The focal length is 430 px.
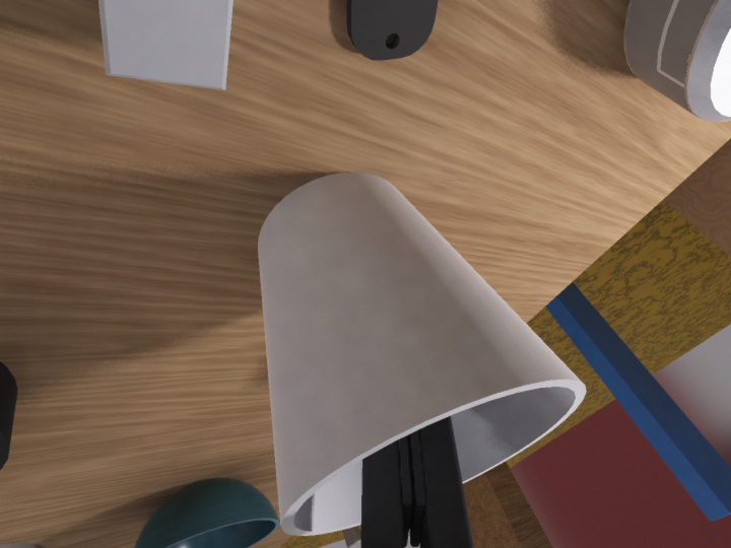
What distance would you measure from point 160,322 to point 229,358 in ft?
0.147

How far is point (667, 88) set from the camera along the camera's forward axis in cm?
14.0

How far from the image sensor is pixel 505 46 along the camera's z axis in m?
0.134

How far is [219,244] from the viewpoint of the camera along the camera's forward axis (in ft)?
0.499

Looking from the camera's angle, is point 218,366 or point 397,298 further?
point 218,366

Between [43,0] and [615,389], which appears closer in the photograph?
[43,0]

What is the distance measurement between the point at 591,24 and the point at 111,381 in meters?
0.227

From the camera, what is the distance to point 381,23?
0.367 ft

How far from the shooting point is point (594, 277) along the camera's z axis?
1.824 metres

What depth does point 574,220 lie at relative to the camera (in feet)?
0.738

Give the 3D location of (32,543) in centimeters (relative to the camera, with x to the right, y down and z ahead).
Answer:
(-21.9, 17.7, 28.6)

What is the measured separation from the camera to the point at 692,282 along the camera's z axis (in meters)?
2.334

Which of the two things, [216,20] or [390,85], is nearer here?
[216,20]

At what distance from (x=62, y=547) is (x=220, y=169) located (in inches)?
13.19

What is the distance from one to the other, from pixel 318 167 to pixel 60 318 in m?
0.104

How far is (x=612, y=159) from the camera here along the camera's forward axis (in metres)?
0.197

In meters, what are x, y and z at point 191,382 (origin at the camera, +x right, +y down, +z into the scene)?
(-0.084, 0.052, 0.210)
